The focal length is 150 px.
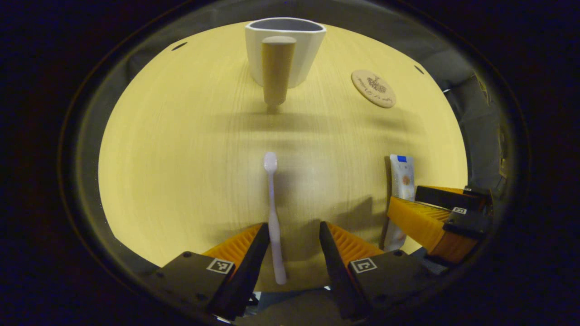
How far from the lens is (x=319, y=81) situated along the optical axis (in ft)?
0.57

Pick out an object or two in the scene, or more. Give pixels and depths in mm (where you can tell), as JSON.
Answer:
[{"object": "bench", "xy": [181, 149], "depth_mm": 141}, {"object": "cup", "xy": [285, 50]}, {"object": "toothbrush", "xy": [273, 213], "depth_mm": 138}]

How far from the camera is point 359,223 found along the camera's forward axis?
0.500ft

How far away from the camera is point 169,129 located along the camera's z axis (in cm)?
14.2

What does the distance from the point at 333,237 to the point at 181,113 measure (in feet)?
0.82

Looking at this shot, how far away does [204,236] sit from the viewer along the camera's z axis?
129 mm

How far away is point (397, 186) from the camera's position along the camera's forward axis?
0.15 meters

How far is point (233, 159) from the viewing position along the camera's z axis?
0.15 meters

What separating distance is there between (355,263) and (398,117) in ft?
0.82

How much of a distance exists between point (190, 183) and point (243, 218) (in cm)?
7.7

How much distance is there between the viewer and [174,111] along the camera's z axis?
0.481 feet

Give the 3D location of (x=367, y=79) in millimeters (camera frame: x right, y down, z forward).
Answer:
(136, -178, 185)

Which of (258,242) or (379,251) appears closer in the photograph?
(379,251)

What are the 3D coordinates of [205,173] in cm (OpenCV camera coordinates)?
(-9.4, 0.7, 14.1)

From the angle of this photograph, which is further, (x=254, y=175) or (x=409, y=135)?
(x=409, y=135)

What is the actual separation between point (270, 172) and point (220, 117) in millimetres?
99

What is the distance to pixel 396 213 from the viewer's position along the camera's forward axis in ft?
0.39
